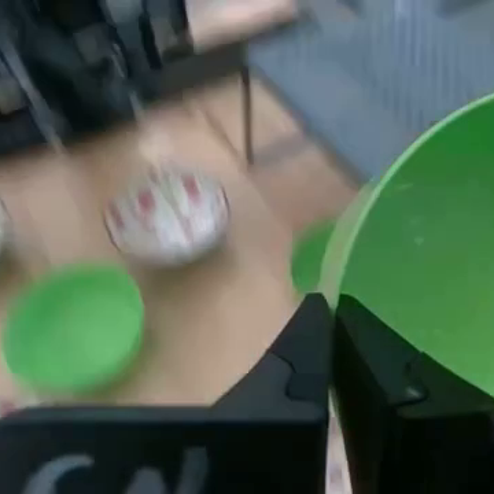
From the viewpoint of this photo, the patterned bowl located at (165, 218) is 0.49 m away.
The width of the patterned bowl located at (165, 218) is 0.12 m.
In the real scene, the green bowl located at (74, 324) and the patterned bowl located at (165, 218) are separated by 0.14 m, point to point.
